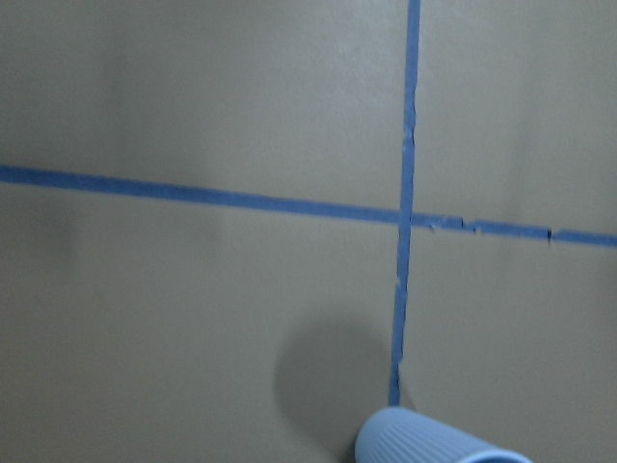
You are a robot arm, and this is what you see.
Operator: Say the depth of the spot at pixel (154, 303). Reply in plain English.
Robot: Its depth is about 28.2 cm.
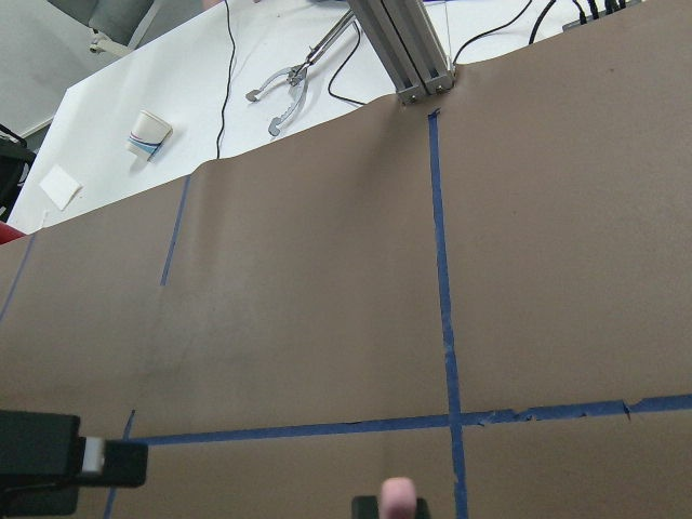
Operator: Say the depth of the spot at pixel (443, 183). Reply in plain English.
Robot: Its depth is about 53.2 cm.
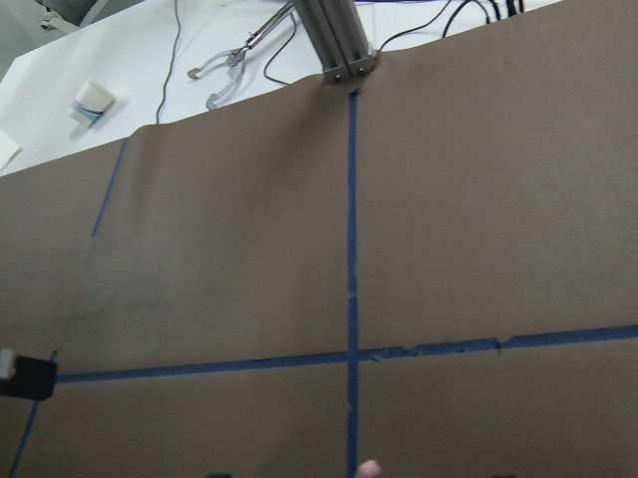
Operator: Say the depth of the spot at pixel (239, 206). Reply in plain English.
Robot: Its depth is about 58.1 cm.
